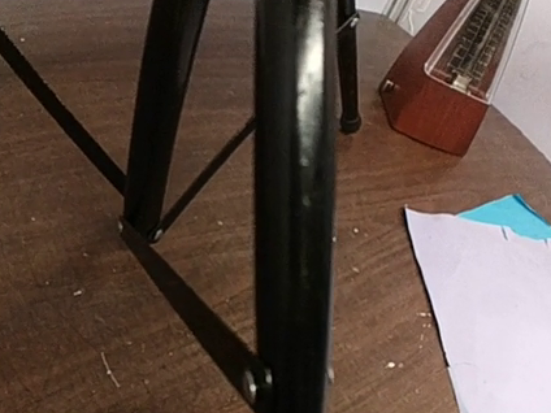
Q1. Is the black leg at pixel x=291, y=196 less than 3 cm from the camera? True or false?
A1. False

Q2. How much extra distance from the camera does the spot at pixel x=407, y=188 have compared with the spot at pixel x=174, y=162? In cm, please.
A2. Approximately 6.8 cm

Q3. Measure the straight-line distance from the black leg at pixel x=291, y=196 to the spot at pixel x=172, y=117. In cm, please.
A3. Approximately 11.1 cm

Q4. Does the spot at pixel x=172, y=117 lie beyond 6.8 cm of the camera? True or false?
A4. True

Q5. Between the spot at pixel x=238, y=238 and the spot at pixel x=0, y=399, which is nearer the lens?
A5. The spot at pixel x=0, y=399

